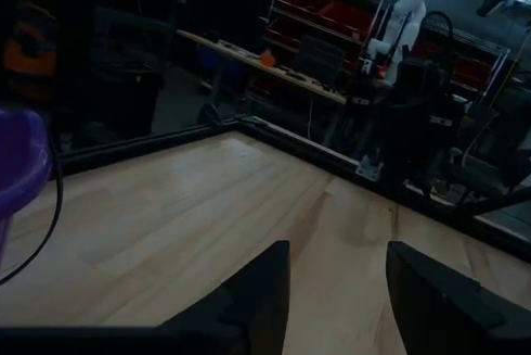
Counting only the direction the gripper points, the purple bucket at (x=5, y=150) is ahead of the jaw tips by 79 millimetres.
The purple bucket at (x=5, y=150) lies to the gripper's left.
